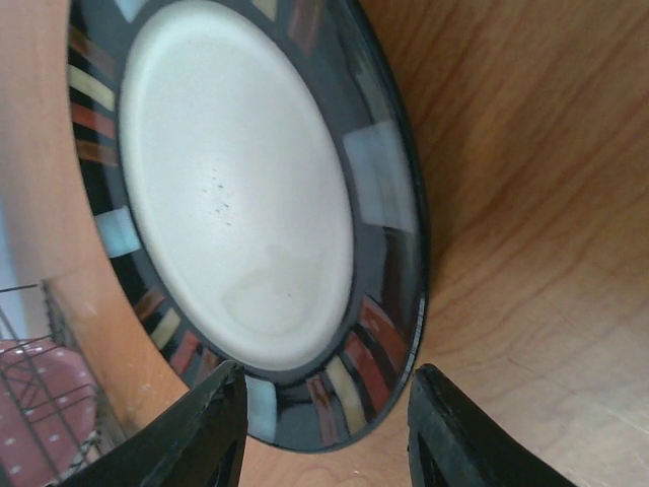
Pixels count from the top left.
Of the point at 15,368 and the point at 425,358, which one is farther from the camera? Use a full sentence. Answer: Depth comparison of the point at 425,358 and the point at 15,368: the farther is the point at 15,368.
Say how far the point at 59,389 is from the point at 82,459. Use a full sentence. Answer: The actual distance between the point at 59,389 and the point at 82,459 is close to 8.6 cm.
How far into the scene is the point at 82,459, counting from the camera? Use a full sentence. Answer: In this image, the depth of the point at 82,459 is roughly 44.2 cm.
Range to the point at 258,338? Use a full sentence. Answer: The point at 258,338 sits 19.0 cm from the camera.
Which would the camera see as farther away: the point at 554,83 or the point at 59,389? Use a full sentence. Answer: Comparing the point at 554,83 with the point at 59,389, the object at greater depth is the point at 59,389.
Estimate the distance between the camera and the point at 110,329. Use a full sentence. Answer: The depth at the point at 110,329 is 38.8 cm.
